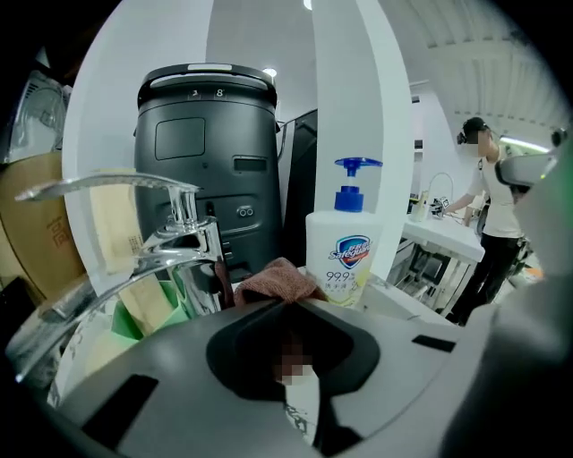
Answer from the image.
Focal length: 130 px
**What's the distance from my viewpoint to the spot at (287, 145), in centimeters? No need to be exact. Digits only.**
70

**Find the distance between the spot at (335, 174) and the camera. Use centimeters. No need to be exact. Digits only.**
36

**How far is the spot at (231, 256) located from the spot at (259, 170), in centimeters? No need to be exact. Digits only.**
32

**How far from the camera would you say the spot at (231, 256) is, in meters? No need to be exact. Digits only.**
0.46

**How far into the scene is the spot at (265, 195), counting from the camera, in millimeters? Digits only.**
479

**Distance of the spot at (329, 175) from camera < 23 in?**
Yes

